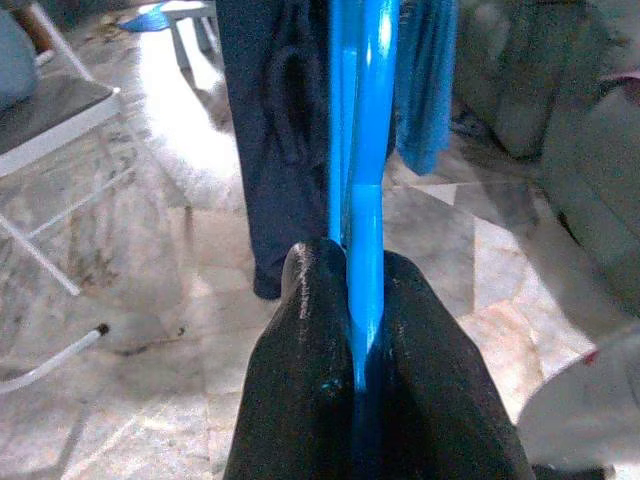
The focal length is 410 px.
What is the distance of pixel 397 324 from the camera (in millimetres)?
66

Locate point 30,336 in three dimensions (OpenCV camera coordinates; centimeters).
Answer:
(-70.8, 23.7, 97.9)

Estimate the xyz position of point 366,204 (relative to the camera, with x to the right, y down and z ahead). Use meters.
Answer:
(0.008, -0.006, 0.075)

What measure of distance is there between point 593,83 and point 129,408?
1.188 meters

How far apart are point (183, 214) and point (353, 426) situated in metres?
1.257

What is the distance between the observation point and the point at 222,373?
0.878 metres

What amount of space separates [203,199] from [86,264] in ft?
1.232

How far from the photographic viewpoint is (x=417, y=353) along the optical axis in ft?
0.200

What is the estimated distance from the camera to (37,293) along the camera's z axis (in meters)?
1.069

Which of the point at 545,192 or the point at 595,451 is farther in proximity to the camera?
the point at 545,192

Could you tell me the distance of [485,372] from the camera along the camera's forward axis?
0.205 ft

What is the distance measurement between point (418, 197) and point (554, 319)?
1.620 feet

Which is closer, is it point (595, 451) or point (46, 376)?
point (595, 451)

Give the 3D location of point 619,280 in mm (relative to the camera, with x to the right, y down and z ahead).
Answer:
(640, 92, 880)

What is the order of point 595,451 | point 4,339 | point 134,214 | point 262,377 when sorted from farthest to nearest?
point 134,214
point 4,339
point 595,451
point 262,377

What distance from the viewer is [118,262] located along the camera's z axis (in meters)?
1.119

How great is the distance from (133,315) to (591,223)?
110.0 centimetres

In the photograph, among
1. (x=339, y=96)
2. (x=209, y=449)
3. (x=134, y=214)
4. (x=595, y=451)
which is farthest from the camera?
(x=134, y=214)

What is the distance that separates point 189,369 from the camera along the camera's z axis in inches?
35.02

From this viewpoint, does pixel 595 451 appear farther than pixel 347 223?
Yes

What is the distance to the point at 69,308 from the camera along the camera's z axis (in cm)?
102.6

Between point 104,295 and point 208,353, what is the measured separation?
1.154 feet

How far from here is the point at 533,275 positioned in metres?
0.989
